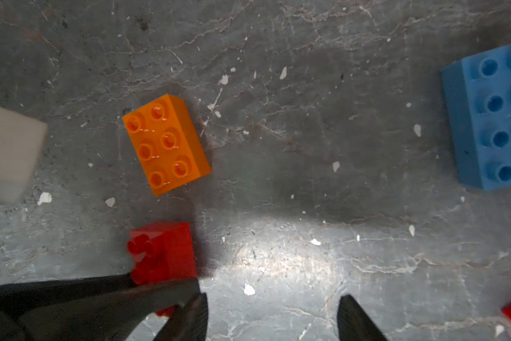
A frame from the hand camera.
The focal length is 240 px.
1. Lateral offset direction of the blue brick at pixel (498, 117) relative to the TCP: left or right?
right
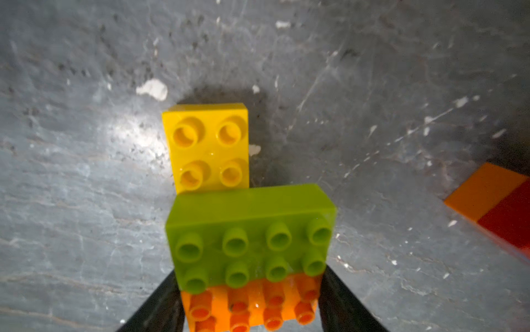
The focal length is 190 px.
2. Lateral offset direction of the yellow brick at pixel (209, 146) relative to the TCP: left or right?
left
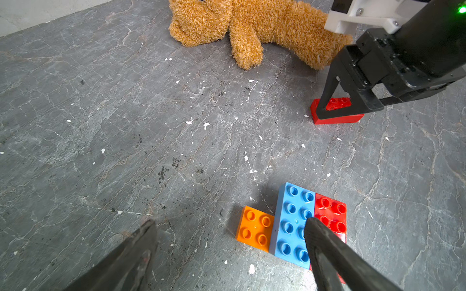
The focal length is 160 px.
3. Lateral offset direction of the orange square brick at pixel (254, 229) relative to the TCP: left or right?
right
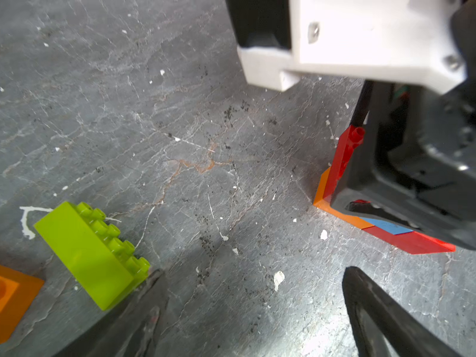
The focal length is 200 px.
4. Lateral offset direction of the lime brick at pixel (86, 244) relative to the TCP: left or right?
left
